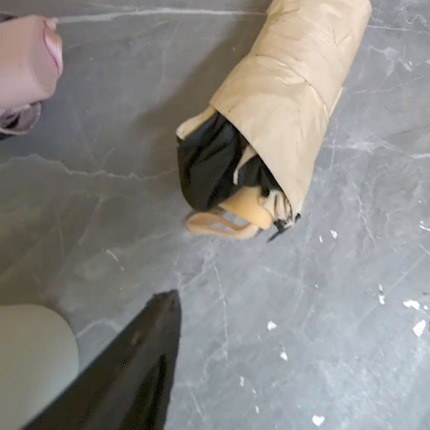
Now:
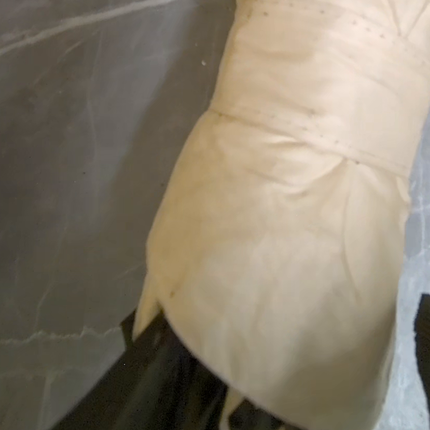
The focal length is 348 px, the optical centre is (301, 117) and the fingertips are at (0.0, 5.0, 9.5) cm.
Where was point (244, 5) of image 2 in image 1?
[274, 17]
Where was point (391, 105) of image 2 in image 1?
[326, 68]
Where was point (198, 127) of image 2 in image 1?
[245, 59]
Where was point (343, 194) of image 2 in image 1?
[303, 92]
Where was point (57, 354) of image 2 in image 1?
[110, 185]
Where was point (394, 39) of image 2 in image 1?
[332, 44]
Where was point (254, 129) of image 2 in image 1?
[273, 59]
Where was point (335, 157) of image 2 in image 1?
[302, 78]
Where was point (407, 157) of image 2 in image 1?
[329, 96]
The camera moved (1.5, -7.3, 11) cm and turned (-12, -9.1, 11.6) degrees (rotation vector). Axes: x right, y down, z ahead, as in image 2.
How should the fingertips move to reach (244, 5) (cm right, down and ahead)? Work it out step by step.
Match in image 1: (274, 17)
Lens distortion: small, but non-square pixels can throw off triangulation
Depth by eye ≈ 9.1 cm
Right of the camera ≈ -1.5 cm
Down from the camera ≈ -2.7 cm
Offset = (right, down, depth) − fingertips = (-1.5, -2.7, 9.1) − (0.0, 5.0, 9.5) = (-1.5, -7.7, -0.4) cm
Between the fingers? no
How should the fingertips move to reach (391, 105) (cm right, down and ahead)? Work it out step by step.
Match in image 1: (326, 68)
Lens distortion: small, but non-square pixels can throw off triangulation
Depth by eye ≈ 8.5 cm
Right of the camera = (x − centre x) × depth / focal length = (391 − 301) × 8.5 / 348 = 2.2 cm
Down from the camera = (y − centre y) × depth / focal length = (105 − 117) × 8.5 / 348 = -0.3 cm
Offset = (right, down, depth) − fingertips = (2.2, -0.3, 8.5) − (0.0, 5.0, 9.5) = (2.2, -5.3, -1.0) cm
Between the fingers? no
